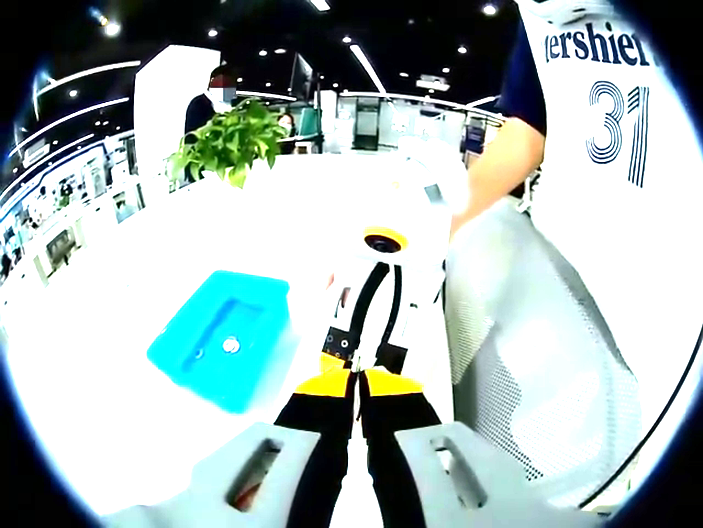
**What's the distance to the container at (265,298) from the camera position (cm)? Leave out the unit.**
29.3

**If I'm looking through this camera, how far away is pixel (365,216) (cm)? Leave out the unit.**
12.2

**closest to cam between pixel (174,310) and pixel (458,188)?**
pixel (458,188)

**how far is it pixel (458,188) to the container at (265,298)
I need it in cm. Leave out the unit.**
26.5

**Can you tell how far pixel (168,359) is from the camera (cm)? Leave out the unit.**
18.7

